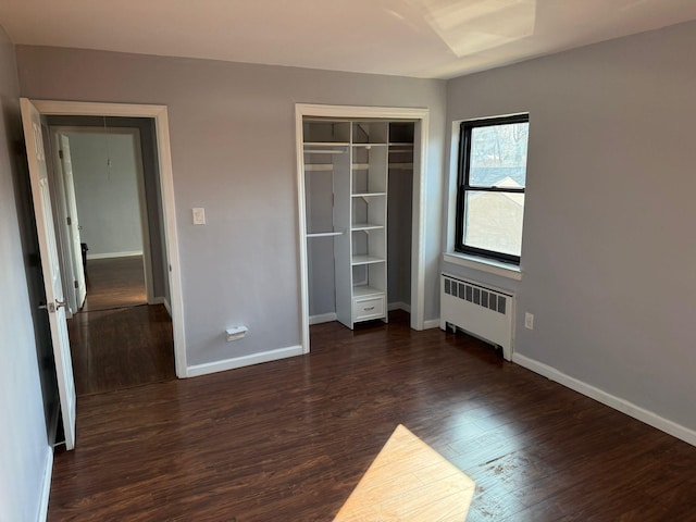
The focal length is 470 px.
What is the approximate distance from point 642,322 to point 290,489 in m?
2.33

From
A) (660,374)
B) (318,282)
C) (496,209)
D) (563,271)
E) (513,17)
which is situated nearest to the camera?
(513,17)

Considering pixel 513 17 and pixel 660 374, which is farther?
pixel 660 374

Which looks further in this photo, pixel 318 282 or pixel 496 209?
pixel 318 282

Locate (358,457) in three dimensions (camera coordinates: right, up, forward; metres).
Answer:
(0.06, -1.12, 2.67)

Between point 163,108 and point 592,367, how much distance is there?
3497 millimetres

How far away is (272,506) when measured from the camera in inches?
90.0

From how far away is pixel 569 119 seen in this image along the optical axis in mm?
3229

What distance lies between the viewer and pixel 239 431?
295 cm

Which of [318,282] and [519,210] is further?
[318,282]

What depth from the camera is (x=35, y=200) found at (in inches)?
98.3

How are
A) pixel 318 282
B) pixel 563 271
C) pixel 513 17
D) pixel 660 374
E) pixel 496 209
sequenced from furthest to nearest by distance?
1. pixel 318 282
2. pixel 496 209
3. pixel 563 271
4. pixel 660 374
5. pixel 513 17

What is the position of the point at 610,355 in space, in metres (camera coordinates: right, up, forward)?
(1.76, -0.63, 3.13)

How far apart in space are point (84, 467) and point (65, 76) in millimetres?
2375

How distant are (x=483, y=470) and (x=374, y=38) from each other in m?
2.54

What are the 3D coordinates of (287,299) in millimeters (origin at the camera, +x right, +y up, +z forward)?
(-515, -329, 3986)

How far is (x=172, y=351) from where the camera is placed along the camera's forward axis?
13.9ft

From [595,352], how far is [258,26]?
118 inches

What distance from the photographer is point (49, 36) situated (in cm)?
270

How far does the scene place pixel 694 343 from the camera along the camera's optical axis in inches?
105

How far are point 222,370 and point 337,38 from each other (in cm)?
262

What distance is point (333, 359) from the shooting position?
4.01 metres

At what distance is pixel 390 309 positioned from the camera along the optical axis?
210 inches
